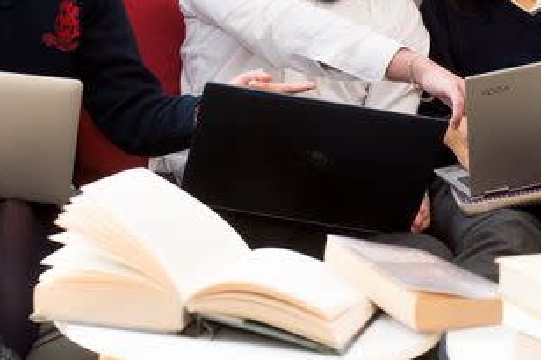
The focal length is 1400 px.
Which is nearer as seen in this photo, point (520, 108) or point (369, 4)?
point (520, 108)

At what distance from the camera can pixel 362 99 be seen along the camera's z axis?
248cm

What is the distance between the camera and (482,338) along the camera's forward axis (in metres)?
1.41

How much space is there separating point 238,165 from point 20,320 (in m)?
0.37

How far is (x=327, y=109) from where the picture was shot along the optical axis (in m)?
1.79

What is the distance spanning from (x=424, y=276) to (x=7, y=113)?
808 mm

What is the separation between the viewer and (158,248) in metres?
1.38

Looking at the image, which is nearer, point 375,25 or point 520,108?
point 520,108

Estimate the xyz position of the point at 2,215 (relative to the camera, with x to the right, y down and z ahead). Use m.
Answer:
(-0.38, 0.05, 2.03)

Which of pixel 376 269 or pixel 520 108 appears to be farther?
pixel 520 108

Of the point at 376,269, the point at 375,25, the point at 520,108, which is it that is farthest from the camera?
the point at 375,25

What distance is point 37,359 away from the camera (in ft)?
6.53

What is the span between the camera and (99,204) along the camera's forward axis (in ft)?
4.64

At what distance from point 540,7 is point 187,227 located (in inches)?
49.4

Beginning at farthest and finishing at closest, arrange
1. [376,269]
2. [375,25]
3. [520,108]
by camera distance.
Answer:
1. [375,25]
2. [520,108]
3. [376,269]

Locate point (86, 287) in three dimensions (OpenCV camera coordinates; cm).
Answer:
(-18, 10, 139)

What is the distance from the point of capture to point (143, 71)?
231cm

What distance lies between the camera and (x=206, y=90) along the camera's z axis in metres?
1.80

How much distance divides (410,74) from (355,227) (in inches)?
13.7

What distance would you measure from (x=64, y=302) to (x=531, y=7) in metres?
1.38

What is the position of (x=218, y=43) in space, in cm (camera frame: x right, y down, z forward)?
(-9, -24, 248)

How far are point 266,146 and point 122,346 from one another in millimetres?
572

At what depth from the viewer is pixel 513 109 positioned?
1950 millimetres
